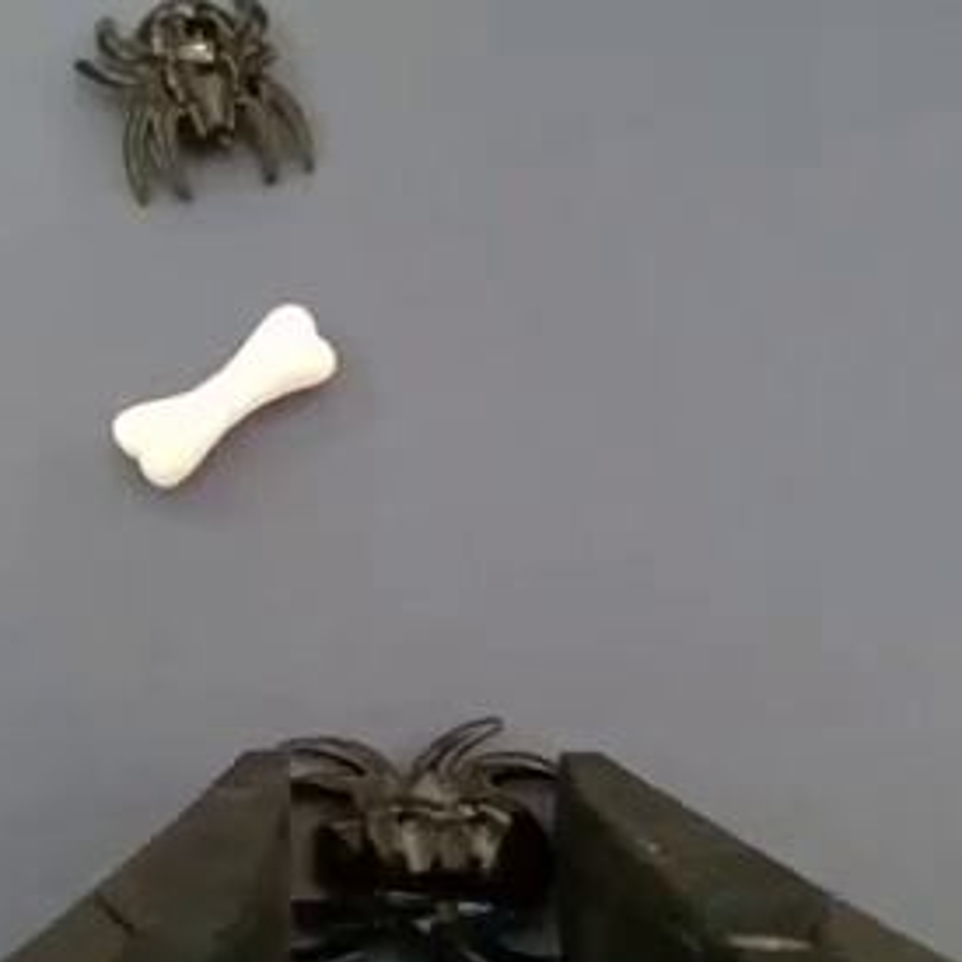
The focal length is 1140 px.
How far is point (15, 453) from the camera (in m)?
0.12
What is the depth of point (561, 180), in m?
0.14
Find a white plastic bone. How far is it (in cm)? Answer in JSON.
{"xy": [173, 425], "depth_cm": 12.0}
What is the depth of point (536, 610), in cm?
11.9
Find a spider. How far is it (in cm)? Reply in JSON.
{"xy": [190, 64], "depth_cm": 13.6}
